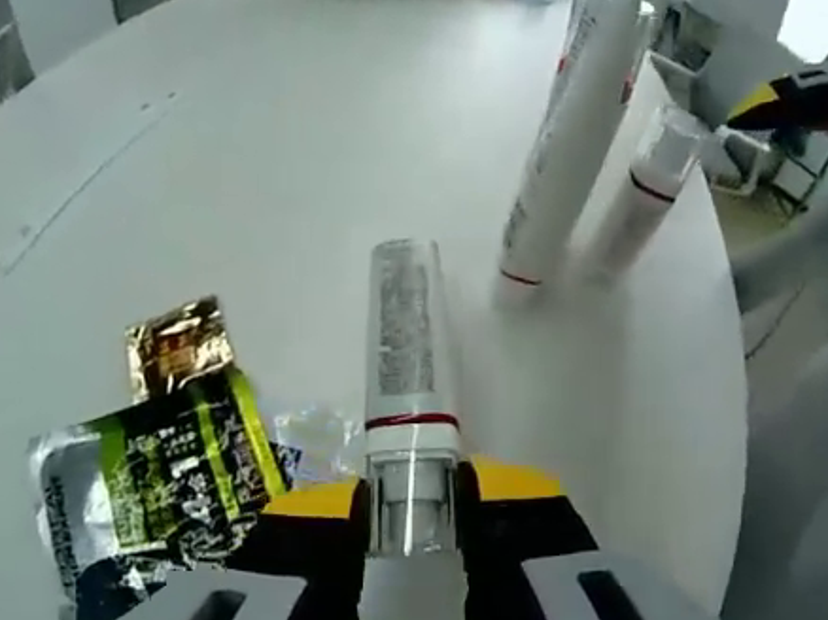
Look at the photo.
Question: To grasp the white skincare tube at 413,445, what opening width is needed? [cm] Use a full sentence.
Answer: For the white skincare tube at 413,445, the width is 2.6 cm.

Question: Which sits further from the lens, the green packet at 157,486 or the white skincare tube at 413,445? Use a full sentence.
Answer: Of the white skincare tube at 413,445 and the green packet at 157,486, the one with the larger depth is the green packet.

Question: Distance between the green packet at 157,486 and the white skincare tube at 413,445 please
[cm] Use a full sentence.
Answer: distance from the green packet at 157,486 to the white skincare tube at 413,445 is roughly 14.1 cm

